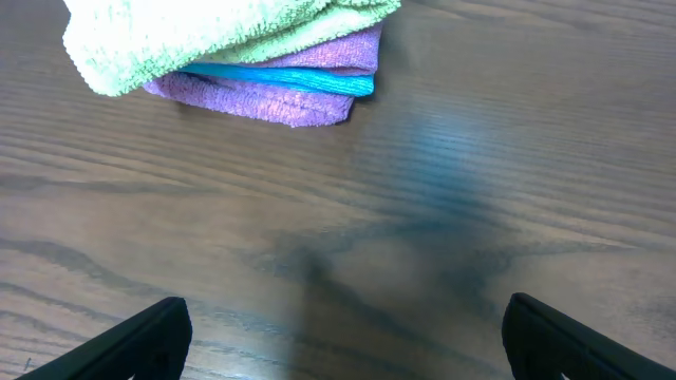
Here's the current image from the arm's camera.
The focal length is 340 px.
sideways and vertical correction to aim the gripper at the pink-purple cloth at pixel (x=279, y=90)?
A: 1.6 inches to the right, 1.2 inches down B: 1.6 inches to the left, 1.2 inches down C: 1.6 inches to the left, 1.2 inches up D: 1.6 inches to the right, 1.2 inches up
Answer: C: 1.6 inches to the left, 1.2 inches up
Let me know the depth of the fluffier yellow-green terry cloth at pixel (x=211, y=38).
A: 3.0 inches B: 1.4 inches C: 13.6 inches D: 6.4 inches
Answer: D: 6.4 inches
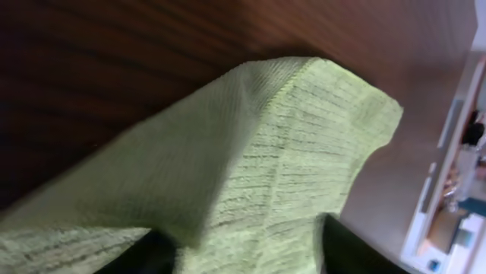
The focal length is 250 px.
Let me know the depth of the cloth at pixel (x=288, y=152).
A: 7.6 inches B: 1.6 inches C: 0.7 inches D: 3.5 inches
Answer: A: 7.6 inches
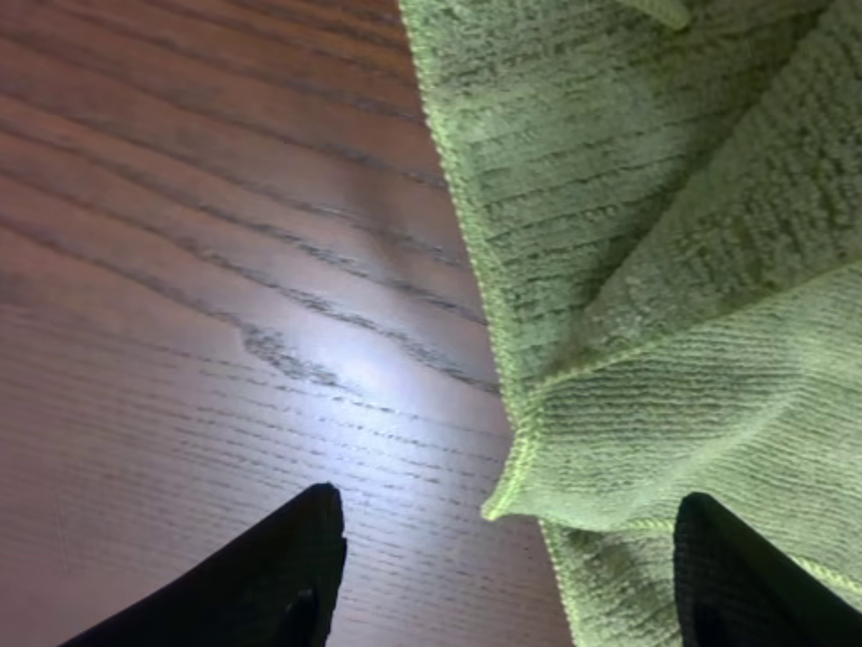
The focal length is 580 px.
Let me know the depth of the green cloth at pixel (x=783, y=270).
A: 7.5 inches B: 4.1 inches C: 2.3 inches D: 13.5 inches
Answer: B: 4.1 inches
